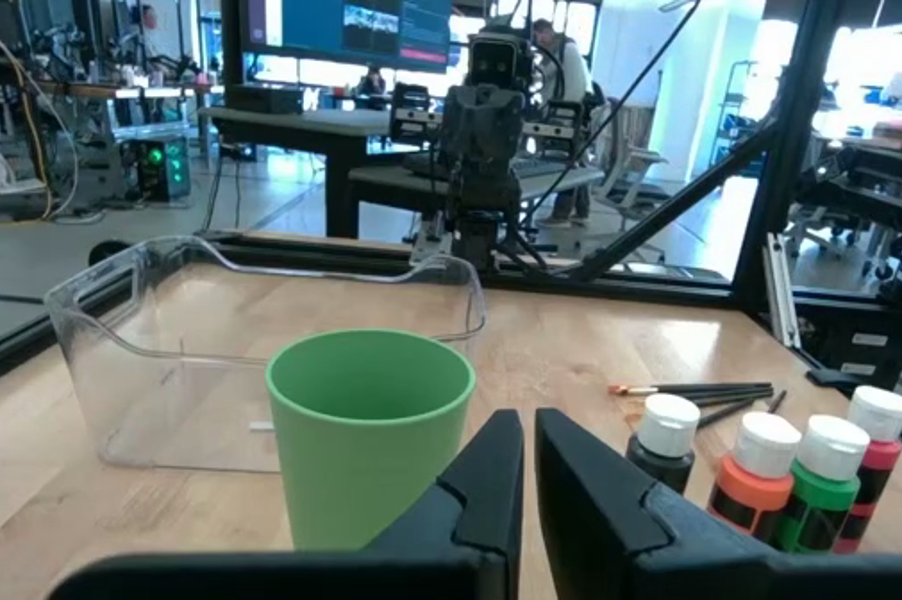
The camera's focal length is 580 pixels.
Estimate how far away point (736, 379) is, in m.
0.558
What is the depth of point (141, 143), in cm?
424.7
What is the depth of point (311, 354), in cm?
26.0
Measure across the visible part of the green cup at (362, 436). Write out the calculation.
Real span ≈ 7.2 cm
Endpoints: (279, 450), (464, 420)
Apparent span = √((464 - 279)² + (450 - 420)²) = 187 px
